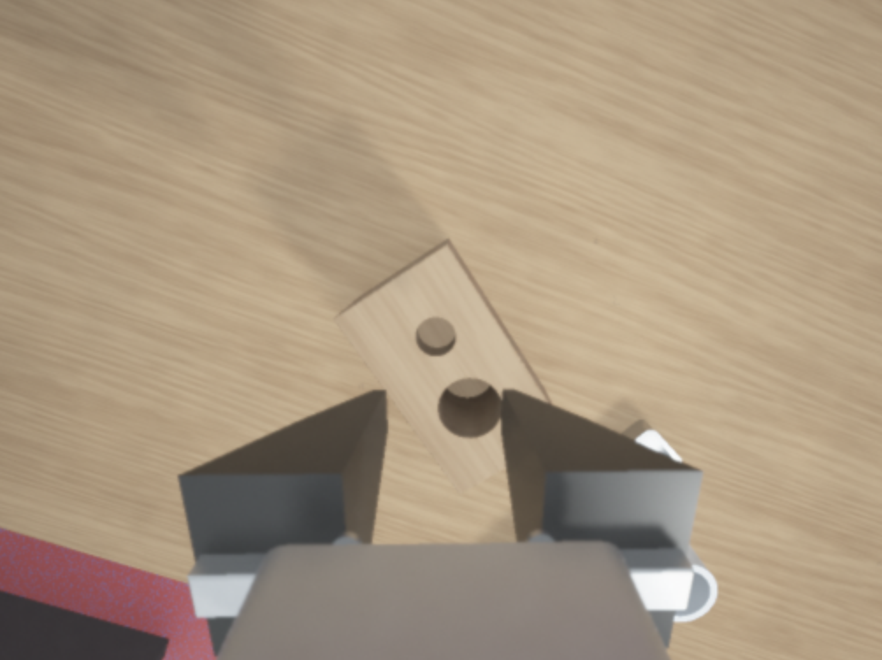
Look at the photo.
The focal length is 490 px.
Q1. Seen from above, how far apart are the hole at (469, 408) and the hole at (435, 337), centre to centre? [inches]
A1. ~1.3 inches

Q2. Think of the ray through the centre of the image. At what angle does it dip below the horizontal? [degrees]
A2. ~77 degrees

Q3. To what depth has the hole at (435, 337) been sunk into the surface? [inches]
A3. ~0.6 inches

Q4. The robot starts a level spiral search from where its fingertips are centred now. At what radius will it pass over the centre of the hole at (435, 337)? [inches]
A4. ~0.6 inches

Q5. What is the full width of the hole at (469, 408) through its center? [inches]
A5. ~1.0 inches

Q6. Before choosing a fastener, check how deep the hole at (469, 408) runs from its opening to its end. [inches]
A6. ~1.9 inches

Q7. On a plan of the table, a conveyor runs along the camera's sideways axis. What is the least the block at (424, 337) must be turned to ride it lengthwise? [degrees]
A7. ~57 degrees

